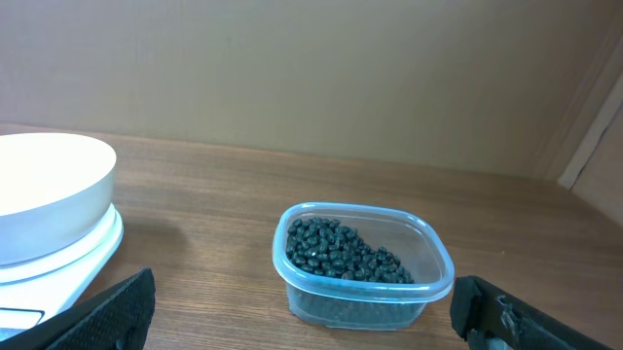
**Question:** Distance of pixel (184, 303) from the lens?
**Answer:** 11.7 in.

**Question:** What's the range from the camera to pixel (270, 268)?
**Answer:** 13.8 in.

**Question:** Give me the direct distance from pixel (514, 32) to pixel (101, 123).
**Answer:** 30.7 in.

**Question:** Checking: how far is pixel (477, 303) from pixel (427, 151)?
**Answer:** 23.4 in.

